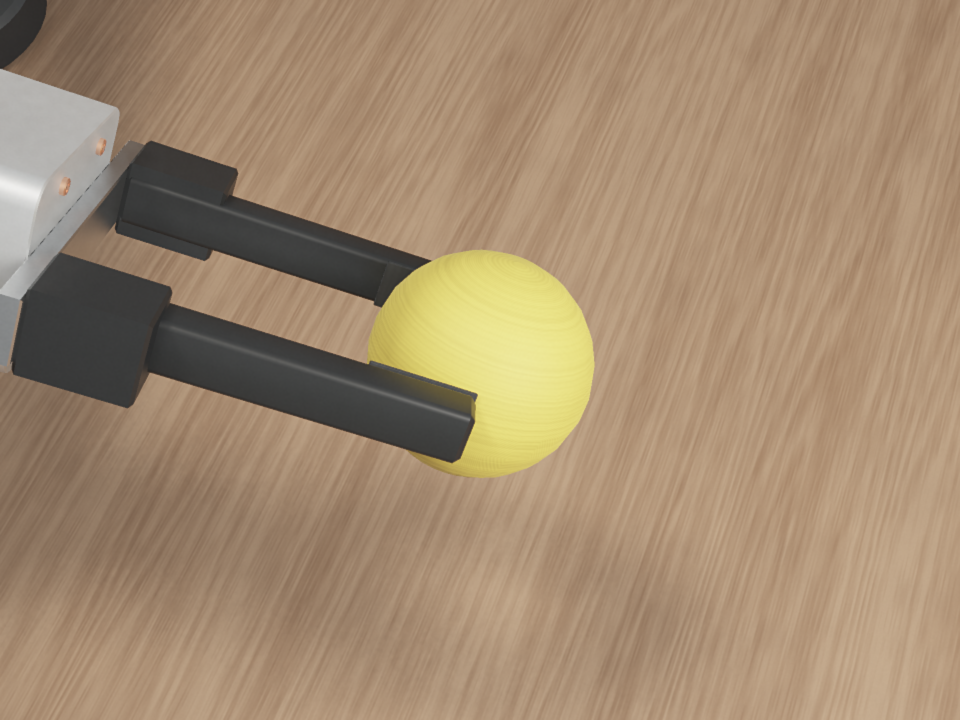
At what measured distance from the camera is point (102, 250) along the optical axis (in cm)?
72.7

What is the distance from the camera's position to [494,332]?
0.331 metres

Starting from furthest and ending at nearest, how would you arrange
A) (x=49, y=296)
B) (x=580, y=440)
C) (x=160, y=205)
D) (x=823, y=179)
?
(x=823, y=179) → (x=580, y=440) → (x=160, y=205) → (x=49, y=296)

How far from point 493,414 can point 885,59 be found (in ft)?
1.855

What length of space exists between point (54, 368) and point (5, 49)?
56.3 centimetres

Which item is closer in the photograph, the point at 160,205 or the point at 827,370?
the point at 160,205

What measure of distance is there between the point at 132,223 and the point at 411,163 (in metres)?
0.389

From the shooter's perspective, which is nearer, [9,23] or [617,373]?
[617,373]

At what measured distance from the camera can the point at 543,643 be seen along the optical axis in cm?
60.8

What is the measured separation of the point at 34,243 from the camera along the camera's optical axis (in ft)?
1.017

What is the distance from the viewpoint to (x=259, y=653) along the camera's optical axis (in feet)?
1.994

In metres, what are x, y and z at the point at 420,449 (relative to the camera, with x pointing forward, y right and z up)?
(0.321, -0.015, -0.023)

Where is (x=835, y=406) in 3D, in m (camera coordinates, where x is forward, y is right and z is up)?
(0.670, 0.193, -0.025)

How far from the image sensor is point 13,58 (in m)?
0.795

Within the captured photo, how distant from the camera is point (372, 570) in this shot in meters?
0.628

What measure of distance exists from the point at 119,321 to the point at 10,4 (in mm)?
571

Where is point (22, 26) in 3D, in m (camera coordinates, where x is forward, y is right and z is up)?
(0.789, -0.292, 0.213)

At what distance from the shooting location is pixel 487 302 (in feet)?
1.097

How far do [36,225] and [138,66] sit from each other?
527mm

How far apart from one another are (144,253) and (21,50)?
184mm

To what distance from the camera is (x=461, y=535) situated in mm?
637

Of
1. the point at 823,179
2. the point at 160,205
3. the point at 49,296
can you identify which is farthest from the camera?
the point at 823,179
